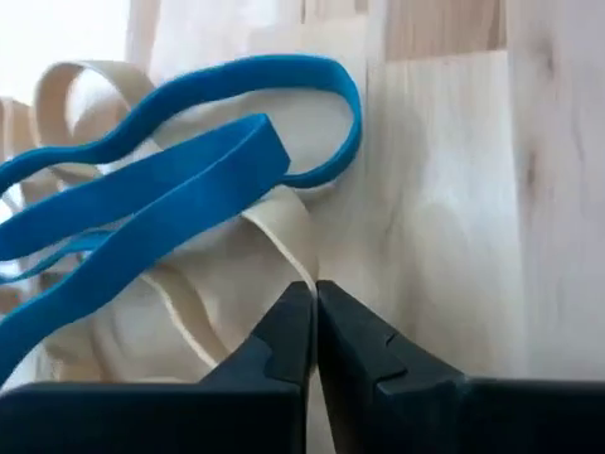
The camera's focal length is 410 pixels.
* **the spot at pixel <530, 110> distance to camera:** 12.6 centimeters
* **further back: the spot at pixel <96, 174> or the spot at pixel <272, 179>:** The spot at pixel <96, 174>
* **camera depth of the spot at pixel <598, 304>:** 10.9 centimeters
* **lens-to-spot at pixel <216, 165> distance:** 11.7 centimeters
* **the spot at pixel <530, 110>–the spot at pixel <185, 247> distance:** 11.6 centimeters
